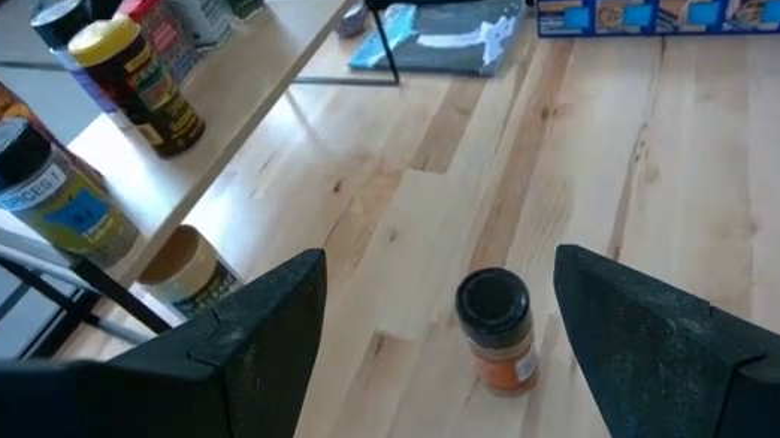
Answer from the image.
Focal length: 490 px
<question>Assuming grippers parked at each side edge of the image and the closer one picks things up, will the left gripper pick up the dark lid at (60, 21)?</question>
<answer>yes</answer>
<question>If the black lid at (492, 292) were slid left in the camera's view with the gripper held still, would the two get closer?</question>
<answer>yes</answer>
<question>If a horizontal line swept up the image from its bottom edge, which would it touch first, the black lid at (492, 292) or the dark lid at (60, 21)?</question>
<answer>the black lid</answer>
<question>Which one, the dark lid at (60, 21) or the black lid at (492, 292), is not the rightmost of the two?</question>
<answer>the dark lid</answer>
